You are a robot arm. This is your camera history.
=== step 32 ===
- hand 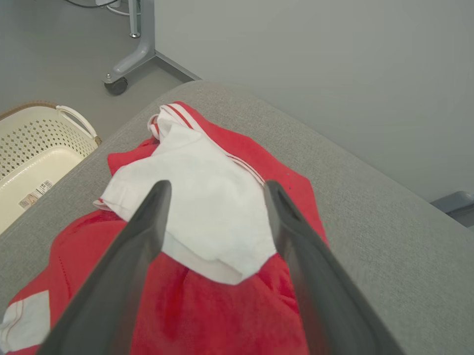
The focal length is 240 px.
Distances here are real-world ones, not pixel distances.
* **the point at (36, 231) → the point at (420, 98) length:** 665 millimeters
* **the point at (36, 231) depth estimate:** 217 millimeters
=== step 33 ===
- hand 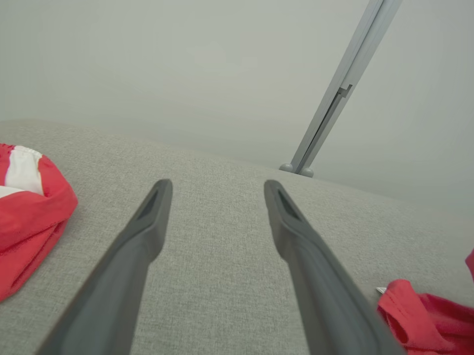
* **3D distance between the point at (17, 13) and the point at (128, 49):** 282 millimeters
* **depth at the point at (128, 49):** 576 millimeters
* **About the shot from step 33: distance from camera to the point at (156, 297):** 191 millimeters
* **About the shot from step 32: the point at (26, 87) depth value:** 723 millimeters
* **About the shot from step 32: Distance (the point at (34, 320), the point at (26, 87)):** 864 millimeters
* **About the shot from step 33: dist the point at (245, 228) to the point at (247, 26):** 494 millimeters
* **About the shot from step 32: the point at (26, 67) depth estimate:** 773 millimeters
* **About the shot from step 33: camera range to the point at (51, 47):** 570 millimeters
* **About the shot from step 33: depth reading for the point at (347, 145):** 729 millimeters
